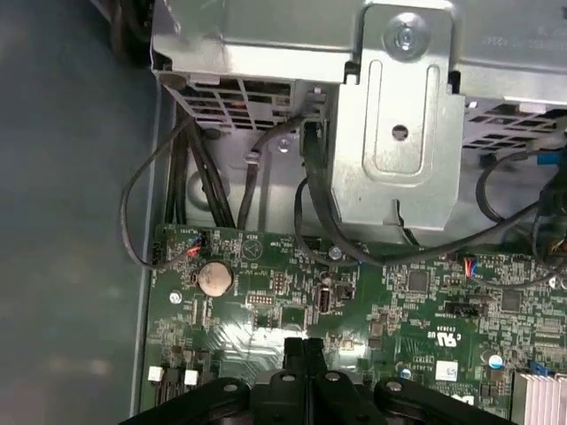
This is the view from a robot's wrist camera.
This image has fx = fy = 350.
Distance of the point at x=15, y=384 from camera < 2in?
No
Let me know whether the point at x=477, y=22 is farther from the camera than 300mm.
No
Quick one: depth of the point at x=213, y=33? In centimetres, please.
13.4cm
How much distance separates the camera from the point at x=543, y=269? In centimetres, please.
21.2cm
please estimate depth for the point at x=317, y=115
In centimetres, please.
15.7cm
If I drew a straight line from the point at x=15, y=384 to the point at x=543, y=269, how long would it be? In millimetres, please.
265mm
